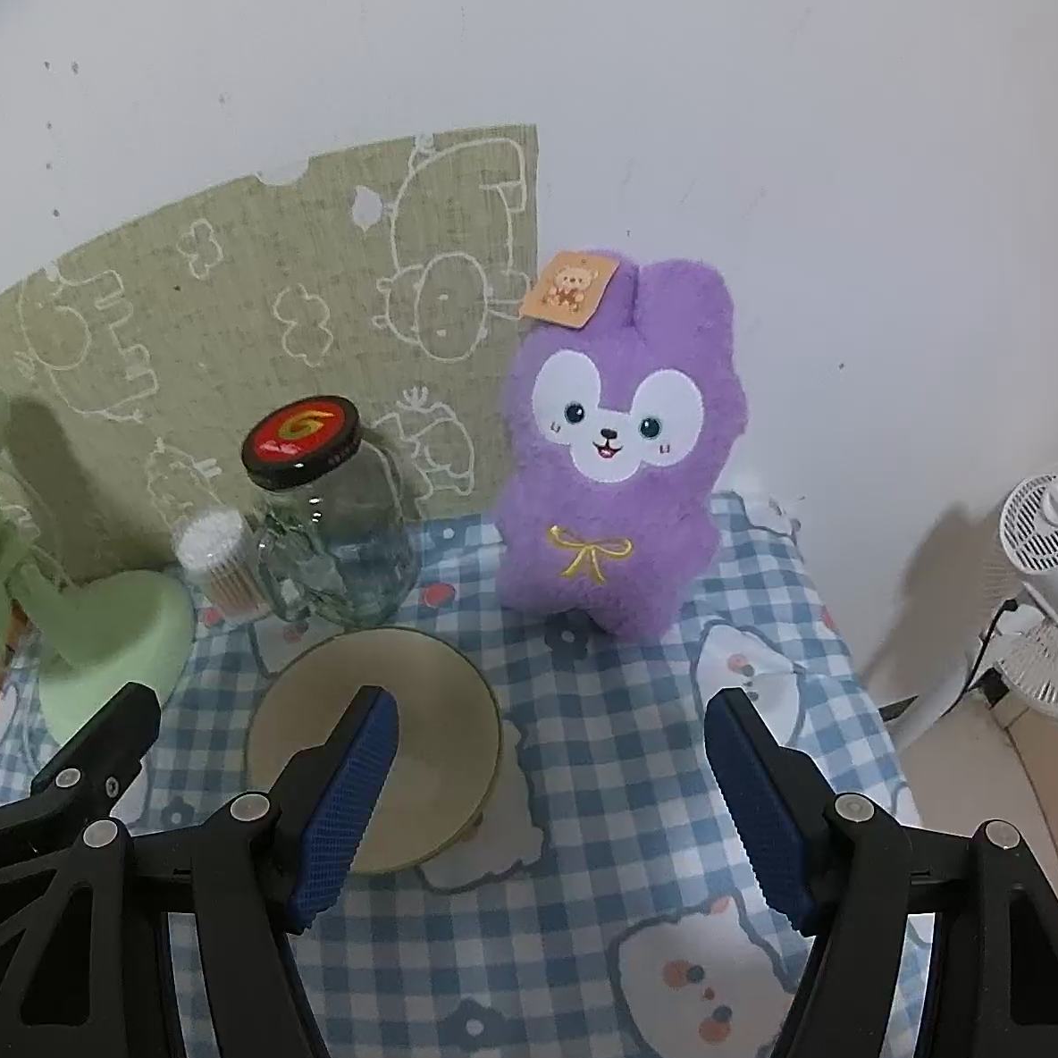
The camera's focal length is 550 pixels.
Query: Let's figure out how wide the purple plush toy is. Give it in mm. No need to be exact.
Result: 125 millimeters
